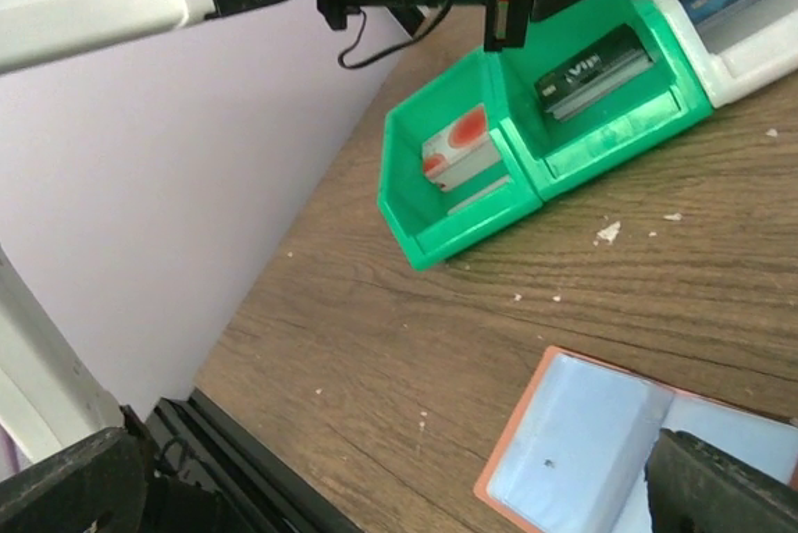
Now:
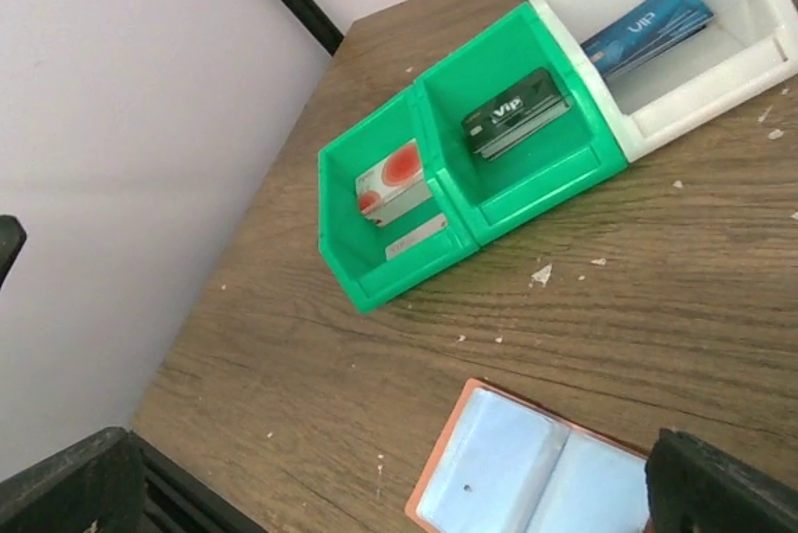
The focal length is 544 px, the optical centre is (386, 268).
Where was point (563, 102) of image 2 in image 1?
[646, 56]
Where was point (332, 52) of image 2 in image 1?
[413, 33]
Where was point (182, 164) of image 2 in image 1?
[260, 137]
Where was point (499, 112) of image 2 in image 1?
[575, 70]
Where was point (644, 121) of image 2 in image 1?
[734, 60]
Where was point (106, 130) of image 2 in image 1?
[191, 99]
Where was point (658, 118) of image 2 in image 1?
[752, 56]
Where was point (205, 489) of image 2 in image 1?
[253, 440]
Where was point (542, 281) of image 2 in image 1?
[609, 239]
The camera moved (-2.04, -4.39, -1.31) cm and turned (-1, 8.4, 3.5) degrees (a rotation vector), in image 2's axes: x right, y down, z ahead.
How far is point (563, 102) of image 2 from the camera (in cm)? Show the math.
Match in image 1: (646, 56)
Lens distortion: small
With the camera's turn undone = (646, 56) rotated by (1, -8.4, -3.5) degrees = (543, 44)
Shift in y = 44 - 102 = -58 px
Pixels from centre = 44 - 268 = -224 px
Depth = (focal length * move down - pixels from centre * move ahead) / shift = (544 * (-4.39) - (-224) * (-1.31)) / (-58) = (-2388.16 - 293.44) / (-58) = -2681.6 / (-58) = 46.2 cm
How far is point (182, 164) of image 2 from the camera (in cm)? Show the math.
Match in image 1: (260, 137)
Lens distortion: small
With the camera's turn undone = (260, 137) rotated by (1, -8.4, -3.5) degrees = (163, 131)
Shift in y = 131 - 164 = -33 px
Pixels from centre = 131 - 268 = -137 px
Depth = (focal length * move down - pixels from centre * move ahead) / shift = (544 * (-4.39) - (-137) * (-1.31)) / (-33) = (-2388.16 - 179.47) / (-33) = -2567.63 / (-33) = 77.8 cm
